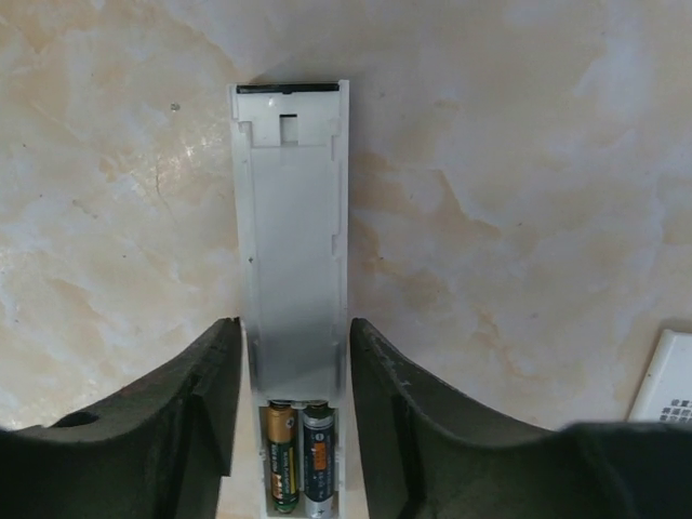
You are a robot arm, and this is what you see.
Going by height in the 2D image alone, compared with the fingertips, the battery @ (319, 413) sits lower.
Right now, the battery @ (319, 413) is 3 centimetres from the gripper tips.
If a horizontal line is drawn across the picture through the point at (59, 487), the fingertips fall above it.
